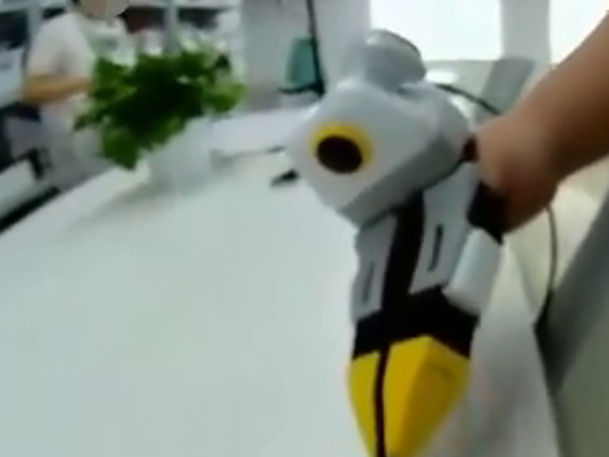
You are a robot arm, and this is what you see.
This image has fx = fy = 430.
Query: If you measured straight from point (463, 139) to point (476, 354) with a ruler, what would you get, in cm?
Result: 14.8 cm
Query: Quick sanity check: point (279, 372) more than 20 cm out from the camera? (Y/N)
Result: Y
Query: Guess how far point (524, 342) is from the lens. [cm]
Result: 26.2 cm
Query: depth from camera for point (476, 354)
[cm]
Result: 26.2 cm
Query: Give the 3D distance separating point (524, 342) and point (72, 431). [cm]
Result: 33.5 cm
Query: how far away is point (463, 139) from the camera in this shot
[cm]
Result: 20.0 cm
